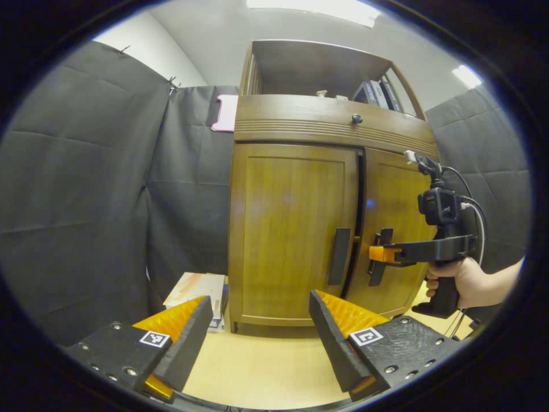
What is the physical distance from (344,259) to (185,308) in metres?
0.333

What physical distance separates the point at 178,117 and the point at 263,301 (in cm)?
118.3

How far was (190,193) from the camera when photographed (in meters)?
0.903

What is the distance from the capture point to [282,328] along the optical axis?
20.04 inches

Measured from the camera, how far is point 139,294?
642 millimetres

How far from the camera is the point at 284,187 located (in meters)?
0.390

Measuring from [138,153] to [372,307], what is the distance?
1.216 meters

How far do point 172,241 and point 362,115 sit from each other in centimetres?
104.6

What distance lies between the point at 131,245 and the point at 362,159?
991 mm

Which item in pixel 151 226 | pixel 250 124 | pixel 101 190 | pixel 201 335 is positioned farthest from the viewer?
pixel 151 226

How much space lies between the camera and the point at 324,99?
37.9 cm

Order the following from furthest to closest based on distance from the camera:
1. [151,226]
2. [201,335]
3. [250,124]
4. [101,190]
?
[151,226]
[101,190]
[250,124]
[201,335]

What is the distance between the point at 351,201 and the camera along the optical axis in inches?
15.19

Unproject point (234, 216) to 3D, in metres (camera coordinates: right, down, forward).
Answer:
(-0.088, 0.027, 0.396)

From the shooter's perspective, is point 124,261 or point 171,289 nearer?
point 124,261

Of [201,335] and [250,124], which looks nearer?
[201,335]

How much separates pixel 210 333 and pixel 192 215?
2.208ft

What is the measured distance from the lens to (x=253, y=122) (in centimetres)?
39.0

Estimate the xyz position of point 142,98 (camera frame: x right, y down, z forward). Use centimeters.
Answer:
(-72.5, -70.6, 65.4)

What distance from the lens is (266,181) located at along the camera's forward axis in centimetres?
39.1

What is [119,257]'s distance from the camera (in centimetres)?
57.5

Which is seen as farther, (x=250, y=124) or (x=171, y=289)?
(x=171, y=289)

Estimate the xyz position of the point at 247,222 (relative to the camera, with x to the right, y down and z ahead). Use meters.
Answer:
(-0.058, 0.042, 0.397)
